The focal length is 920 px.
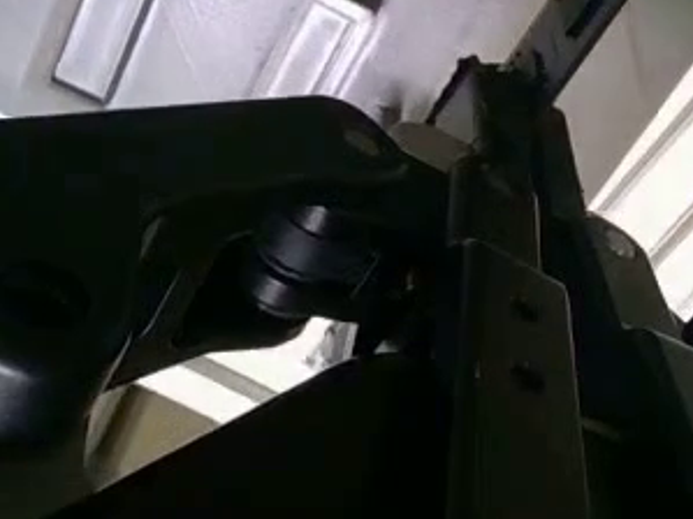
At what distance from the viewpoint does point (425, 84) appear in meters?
0.217

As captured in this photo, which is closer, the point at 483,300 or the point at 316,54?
the point at 483,300

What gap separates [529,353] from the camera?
0.281ft

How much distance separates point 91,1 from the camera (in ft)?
0.691

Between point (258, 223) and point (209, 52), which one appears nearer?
point (258, 223)

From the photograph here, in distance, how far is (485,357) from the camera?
0.082 m

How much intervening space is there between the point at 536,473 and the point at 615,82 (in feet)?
0.518

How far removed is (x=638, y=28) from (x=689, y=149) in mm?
41

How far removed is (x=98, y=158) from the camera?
90mm

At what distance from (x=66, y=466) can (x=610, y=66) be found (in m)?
0.169

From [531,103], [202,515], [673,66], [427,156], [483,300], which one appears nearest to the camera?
[202,515]

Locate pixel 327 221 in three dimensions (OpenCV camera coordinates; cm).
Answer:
(-0.2, -0.4, 10.6)

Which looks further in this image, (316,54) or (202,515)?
(316,54)

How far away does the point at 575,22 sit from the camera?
0.475 ft

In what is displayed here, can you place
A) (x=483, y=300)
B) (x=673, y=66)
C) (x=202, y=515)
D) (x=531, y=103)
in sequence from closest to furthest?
(x=202, y=515), (x=483, y=300), (x=531, y=103), (x=673, y=66)

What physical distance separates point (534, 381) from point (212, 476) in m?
0.029

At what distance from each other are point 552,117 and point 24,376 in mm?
100

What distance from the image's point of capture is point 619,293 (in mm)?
107

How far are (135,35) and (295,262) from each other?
129mm

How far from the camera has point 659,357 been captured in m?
0.092

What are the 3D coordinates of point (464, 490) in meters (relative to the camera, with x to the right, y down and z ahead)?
(0.009, 0.017, 0.068)

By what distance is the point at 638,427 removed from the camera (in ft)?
0.292

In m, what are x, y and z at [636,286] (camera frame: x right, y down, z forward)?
(0.036, 0.003, 0.112)
